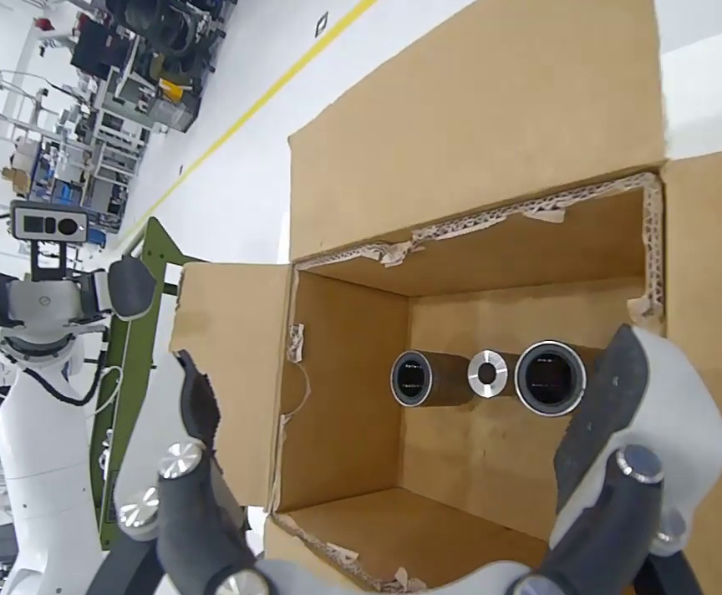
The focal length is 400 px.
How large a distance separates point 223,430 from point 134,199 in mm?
5782

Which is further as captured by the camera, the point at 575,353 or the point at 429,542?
the point at 429,542

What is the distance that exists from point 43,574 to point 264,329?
14.46 inches

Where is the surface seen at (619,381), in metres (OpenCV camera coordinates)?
(0.058, 0.019, 0.083)

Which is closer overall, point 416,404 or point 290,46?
point 416,404

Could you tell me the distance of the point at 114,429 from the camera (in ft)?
2.55

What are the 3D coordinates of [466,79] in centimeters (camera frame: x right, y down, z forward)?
(5.8, -12.2, 22.4)

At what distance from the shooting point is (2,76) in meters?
4.99

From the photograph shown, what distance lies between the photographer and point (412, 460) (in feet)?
1.38

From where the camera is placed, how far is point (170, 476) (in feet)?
0.26

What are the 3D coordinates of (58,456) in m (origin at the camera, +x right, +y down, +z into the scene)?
(-0.339, 0.178, 0.450)

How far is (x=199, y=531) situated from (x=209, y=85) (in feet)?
15.87

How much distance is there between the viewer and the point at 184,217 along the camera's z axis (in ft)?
11.94

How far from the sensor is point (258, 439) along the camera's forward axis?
1.178 feet

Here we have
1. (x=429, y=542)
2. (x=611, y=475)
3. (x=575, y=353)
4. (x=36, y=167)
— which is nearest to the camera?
(x=611, y=475)

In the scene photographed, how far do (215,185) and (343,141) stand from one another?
10.604 ft

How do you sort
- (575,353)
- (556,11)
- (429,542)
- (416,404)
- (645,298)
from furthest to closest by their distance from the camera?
1. (416,404)
2. (429,542)
3. (575,353)
4. (556,11)
5. (645,298)

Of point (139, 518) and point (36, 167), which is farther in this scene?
point (36, 167)

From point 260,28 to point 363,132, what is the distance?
12.390 feet

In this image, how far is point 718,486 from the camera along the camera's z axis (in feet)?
0.37

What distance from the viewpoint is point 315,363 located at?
382 mm

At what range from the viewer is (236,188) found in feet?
9.54

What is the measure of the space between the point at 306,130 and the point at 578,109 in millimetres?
247
